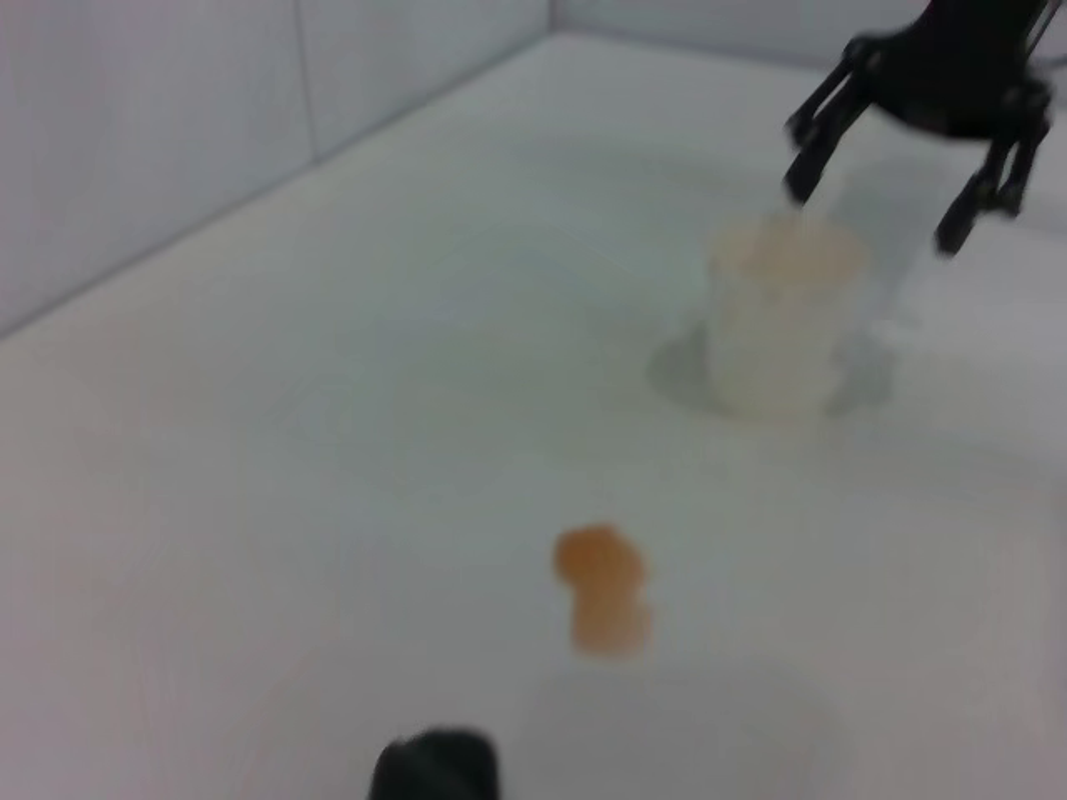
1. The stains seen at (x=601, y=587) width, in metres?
0.029
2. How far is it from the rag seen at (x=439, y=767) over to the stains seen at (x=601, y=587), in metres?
0.118
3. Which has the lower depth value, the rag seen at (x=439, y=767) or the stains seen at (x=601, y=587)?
rag
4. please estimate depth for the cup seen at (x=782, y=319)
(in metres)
0.433
